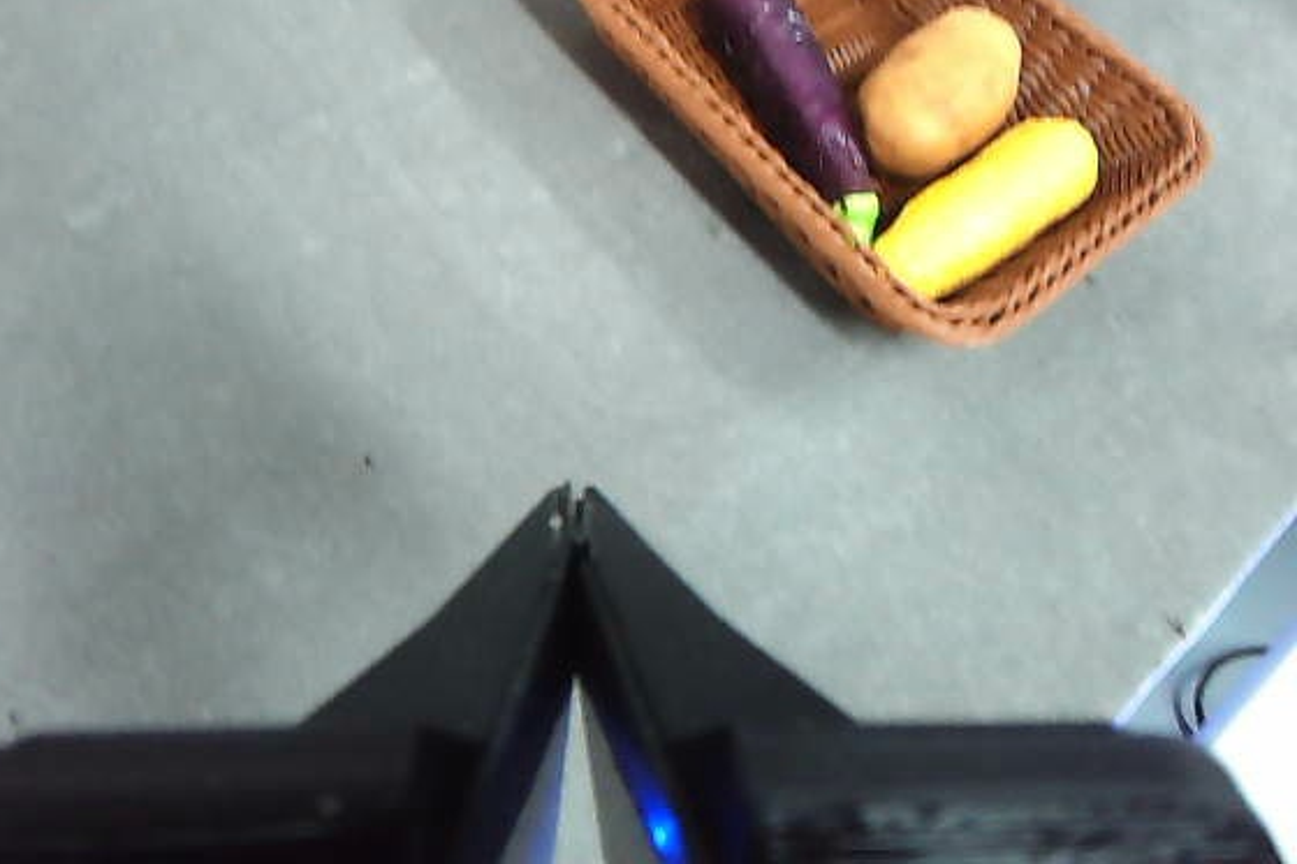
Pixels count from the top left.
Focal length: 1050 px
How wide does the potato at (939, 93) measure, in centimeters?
8.2 centimeters

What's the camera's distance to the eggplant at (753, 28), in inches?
19.7 inches

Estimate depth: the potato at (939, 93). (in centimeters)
46.4 centimeters

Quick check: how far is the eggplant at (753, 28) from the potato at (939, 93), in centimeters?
9.2 centimeters

